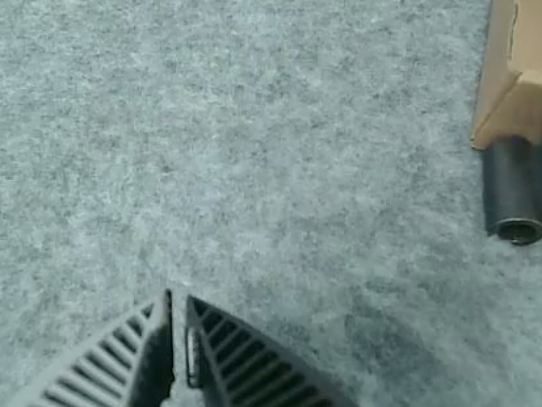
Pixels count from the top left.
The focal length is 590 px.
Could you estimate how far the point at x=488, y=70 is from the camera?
About 23 cm.

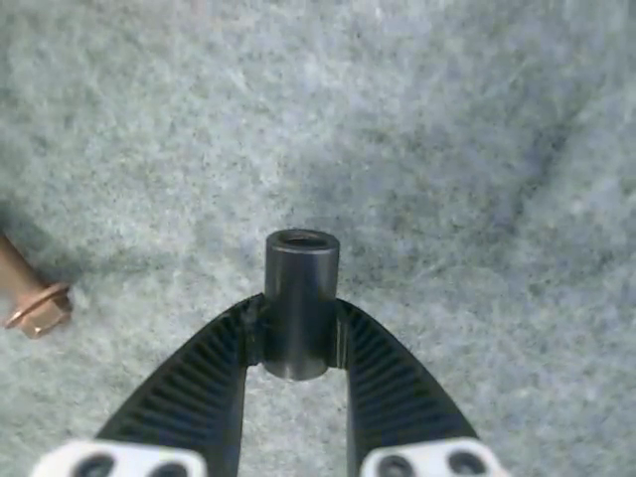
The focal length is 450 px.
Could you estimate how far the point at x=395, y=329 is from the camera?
About 14 cm.

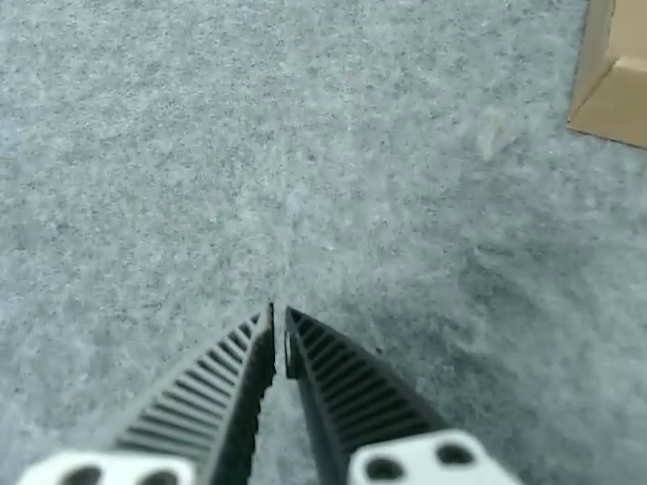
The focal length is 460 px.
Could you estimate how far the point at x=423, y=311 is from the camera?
About 17 cm.

